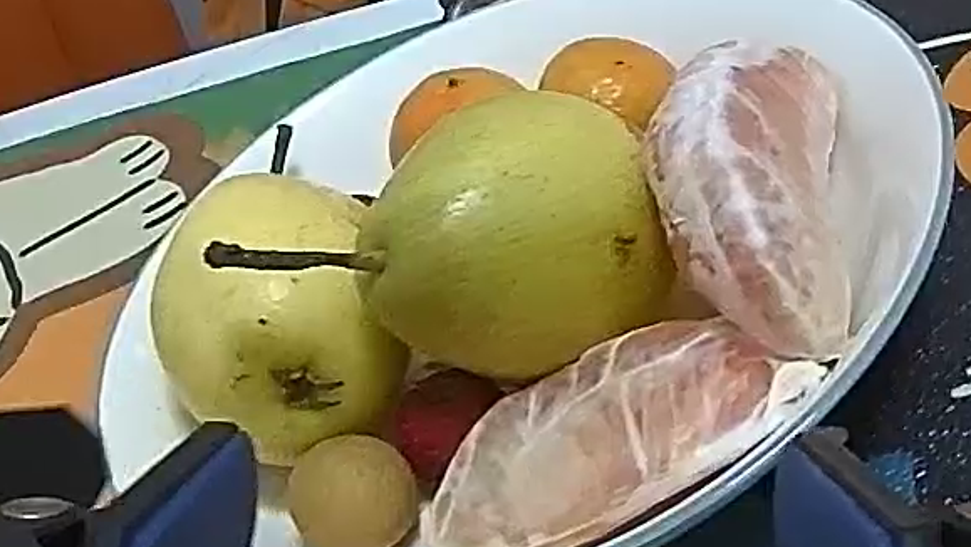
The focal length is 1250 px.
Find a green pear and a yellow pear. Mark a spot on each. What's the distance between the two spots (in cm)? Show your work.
Green pear: at (525, 235), depth ≈ 23.4 cm
Yellow pear: at (274, 319), depth ≈ 25.2 cm
Gap across the image ≈ 5.5 cm
Depth gap = 25.2 - 23.4 = 1.8 cm
Distance = sqrt(gap across the image^2 + depth gap^2) = sqrt(5.5^2 + 1.8^2) = 5.8 cm
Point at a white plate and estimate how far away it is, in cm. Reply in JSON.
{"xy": [911, 118], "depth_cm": 25.6}
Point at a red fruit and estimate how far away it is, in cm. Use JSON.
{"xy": [441, 420], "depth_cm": 25.6}
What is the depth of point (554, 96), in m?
0.249
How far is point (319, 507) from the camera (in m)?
0.243
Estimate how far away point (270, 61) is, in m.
0.504
